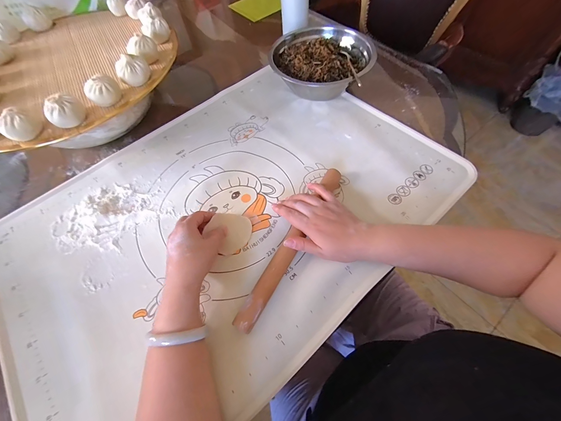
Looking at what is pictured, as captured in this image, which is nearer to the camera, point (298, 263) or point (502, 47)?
point (298, 263)

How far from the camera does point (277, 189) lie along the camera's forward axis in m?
0.418

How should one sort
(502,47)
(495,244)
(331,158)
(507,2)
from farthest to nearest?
(502,47)
(507,2)
(331,158)
(495,244)

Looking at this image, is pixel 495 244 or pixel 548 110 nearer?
pixel 495 244

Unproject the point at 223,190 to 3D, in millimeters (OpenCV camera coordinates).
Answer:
(-100, -35, 426)

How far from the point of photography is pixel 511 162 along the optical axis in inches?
49.37

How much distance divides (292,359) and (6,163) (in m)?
0.655

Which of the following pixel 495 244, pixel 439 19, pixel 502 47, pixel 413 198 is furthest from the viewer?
pixel 502 47

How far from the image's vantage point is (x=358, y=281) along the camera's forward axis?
333 millimetres

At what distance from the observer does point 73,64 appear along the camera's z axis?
42.7 cm

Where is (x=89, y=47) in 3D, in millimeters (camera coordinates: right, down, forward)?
(-351, -300, 450)

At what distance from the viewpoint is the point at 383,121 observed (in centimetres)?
47.1

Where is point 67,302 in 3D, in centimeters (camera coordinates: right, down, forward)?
(-30.2, 13.1, 34.8)

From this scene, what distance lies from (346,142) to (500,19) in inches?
52.22

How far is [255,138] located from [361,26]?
3.091ft

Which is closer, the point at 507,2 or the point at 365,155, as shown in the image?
the point at 365,155

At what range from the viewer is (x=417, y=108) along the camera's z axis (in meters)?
0.487

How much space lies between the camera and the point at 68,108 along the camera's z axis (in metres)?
0.332

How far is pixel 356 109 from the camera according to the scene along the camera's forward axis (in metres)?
0.495

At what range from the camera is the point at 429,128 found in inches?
18.36

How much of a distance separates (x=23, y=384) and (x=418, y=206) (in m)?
0.582

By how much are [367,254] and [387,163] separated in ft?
0.640

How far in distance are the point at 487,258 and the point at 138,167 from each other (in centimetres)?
55.4
